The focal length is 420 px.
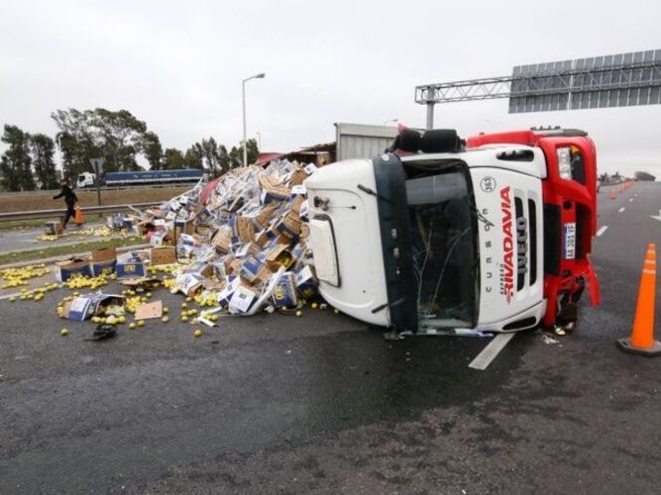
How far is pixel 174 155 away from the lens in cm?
6733

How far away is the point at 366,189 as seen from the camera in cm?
398

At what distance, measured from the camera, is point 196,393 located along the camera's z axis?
348 centimetres

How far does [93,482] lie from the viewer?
249cm

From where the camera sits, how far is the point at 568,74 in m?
28.1

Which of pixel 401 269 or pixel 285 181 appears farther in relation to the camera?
pixel 285 181

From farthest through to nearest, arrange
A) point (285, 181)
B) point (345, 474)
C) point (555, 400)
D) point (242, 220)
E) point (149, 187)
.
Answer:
1. point (149, 187)
2. point (285, 181)
3. point (242, 220)
4. point (555, 400)
5. point (345, 474)

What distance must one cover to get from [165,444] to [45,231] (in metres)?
14.9

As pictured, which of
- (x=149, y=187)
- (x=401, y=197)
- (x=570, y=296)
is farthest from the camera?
(x=149, y=187)

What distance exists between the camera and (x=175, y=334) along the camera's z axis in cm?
482

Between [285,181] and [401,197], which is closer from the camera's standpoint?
[401,197]

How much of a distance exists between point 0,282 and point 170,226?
12.4ft

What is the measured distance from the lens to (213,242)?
8612mm

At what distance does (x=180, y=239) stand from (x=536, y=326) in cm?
753

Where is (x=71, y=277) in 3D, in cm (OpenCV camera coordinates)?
(-423, 50, 707)

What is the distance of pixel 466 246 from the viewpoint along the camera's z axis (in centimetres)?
395

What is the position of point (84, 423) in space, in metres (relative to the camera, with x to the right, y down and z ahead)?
(-1.77, 1.27, 3.10)

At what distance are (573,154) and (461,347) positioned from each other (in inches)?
89.9

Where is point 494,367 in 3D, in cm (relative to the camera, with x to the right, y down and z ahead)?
(147, 108, 375)

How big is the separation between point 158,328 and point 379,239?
9.37 feet

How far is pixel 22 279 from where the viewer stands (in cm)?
722

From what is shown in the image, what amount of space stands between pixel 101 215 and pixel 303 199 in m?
16.2

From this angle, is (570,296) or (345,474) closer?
(345,474)
